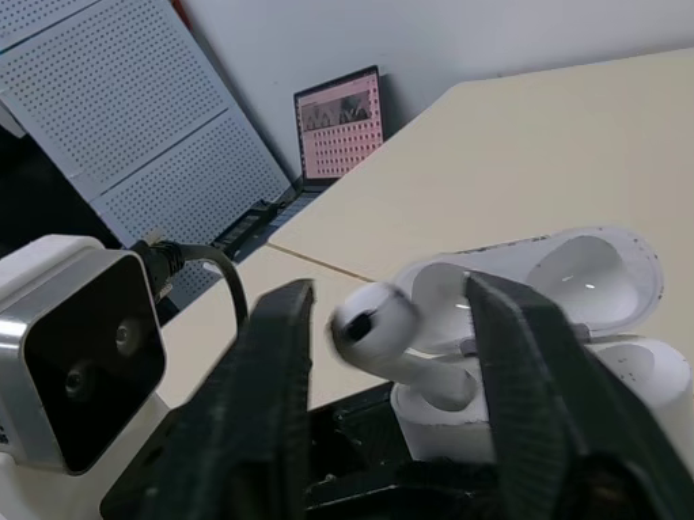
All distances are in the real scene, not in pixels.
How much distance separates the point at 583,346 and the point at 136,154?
1332mm

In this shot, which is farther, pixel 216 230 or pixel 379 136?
pixel 216 230

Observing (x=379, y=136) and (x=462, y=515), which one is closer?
(x=462, y=515)

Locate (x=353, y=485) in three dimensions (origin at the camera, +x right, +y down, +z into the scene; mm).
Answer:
(1, 42, 100)

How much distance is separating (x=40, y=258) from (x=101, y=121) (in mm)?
1251

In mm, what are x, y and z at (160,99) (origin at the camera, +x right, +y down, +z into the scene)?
(-454, -390, 1266)

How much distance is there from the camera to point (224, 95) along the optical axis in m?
1.334

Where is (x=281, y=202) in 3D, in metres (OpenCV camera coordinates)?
(-0.147, -0.127, 1.176)

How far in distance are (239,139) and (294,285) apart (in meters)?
1.347

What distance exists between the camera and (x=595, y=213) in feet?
1.300

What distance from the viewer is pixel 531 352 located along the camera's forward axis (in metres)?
0.073

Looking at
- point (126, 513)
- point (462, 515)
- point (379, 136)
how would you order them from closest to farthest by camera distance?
point (462, 515), point (126, 513), point (379, 136)

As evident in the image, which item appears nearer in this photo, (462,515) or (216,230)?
(462,515)

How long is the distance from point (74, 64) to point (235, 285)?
47.71 inches

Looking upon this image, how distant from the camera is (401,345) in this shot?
99mm

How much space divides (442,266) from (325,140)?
3.300 ft

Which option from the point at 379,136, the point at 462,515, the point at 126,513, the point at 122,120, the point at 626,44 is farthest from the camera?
the point at 122,120

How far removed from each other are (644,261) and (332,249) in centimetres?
49.0

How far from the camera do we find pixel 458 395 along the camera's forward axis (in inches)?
3.79

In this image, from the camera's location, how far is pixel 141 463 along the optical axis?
0.131 metres

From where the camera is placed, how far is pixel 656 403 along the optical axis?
8.1 cm

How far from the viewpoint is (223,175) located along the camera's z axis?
136.2cm

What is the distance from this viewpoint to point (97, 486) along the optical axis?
125mm
